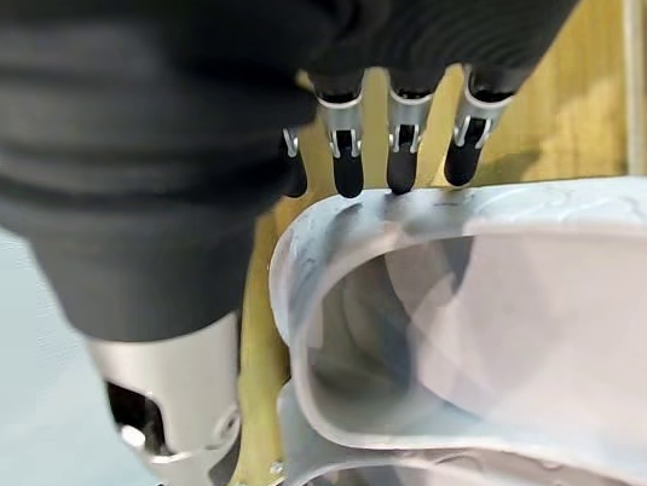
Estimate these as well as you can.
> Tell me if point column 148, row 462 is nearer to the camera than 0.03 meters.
no
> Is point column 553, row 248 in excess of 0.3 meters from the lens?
no
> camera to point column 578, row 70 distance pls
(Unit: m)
approximately 0.156 meters
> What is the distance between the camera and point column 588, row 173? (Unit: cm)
approximately 16.6 centimeters
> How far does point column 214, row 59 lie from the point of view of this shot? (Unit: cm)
approximately 4.5 centimeters
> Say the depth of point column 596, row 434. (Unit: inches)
approximately 4.7 inches
